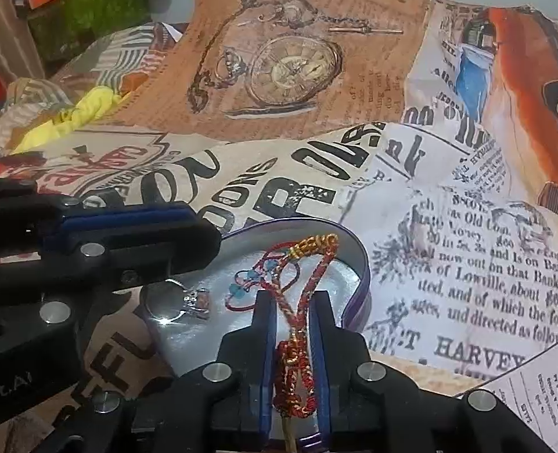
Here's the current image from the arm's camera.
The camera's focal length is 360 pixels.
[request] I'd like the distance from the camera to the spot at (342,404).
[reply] 7.1 centimeters
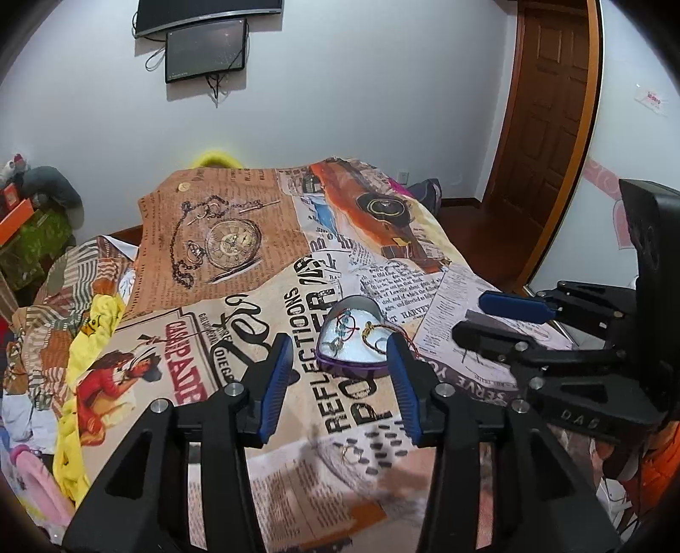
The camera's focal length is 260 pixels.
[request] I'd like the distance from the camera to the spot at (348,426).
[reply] 21.5 centimeters
